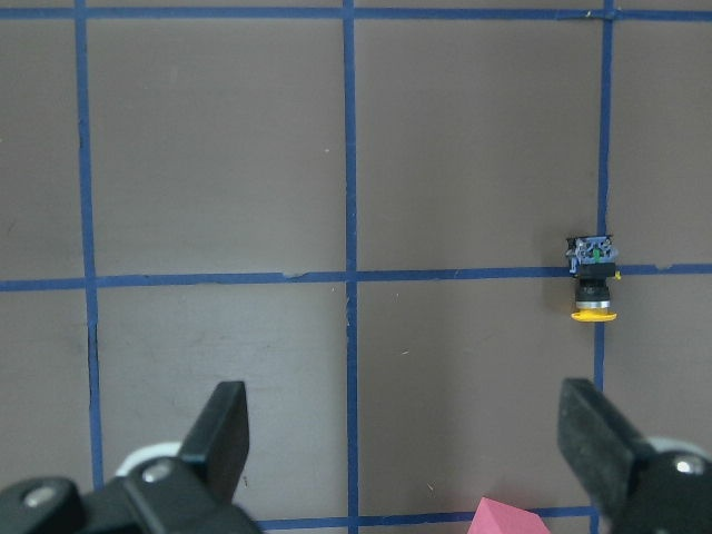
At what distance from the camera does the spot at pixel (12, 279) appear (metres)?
about 0.466 metres
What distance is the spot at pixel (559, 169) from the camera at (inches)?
about 19.1 inches
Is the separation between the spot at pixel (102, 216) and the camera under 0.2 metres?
no
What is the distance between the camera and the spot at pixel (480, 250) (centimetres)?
about 48.7 centimetres
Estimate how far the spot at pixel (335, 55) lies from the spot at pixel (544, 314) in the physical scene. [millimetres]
about 309 millimetres
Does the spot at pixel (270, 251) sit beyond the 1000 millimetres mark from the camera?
no
